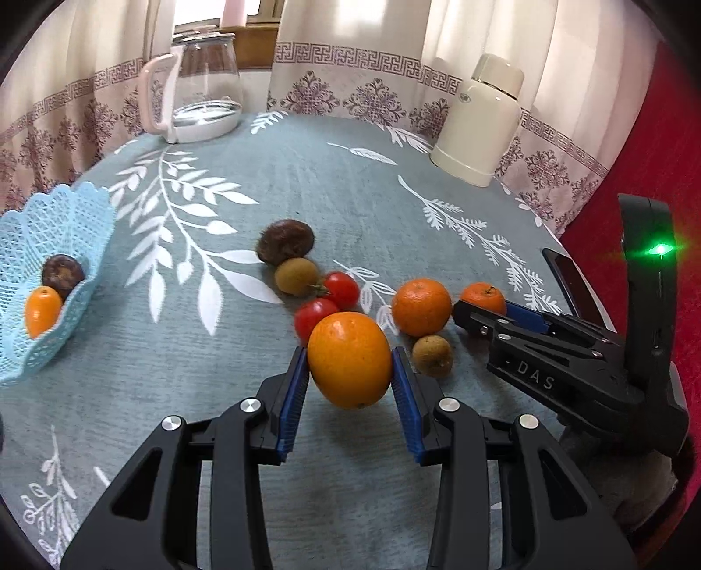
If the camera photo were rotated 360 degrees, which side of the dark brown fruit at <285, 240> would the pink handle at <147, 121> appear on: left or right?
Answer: left
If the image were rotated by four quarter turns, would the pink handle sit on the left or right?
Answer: left
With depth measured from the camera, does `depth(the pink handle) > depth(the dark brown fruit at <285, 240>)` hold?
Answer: yes
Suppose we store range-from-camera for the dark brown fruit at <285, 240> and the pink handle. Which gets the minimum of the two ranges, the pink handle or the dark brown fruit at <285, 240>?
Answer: the dark brown fruit
